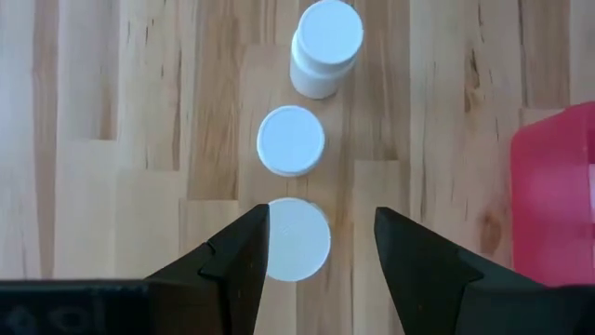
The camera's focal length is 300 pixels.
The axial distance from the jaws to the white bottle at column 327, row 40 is 7.9 cm.
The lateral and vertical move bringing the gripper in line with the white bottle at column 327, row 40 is 0.5 cm to the right and 6.6 cm up.
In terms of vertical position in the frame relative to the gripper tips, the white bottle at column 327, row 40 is further up.
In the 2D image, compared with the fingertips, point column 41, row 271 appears lower.
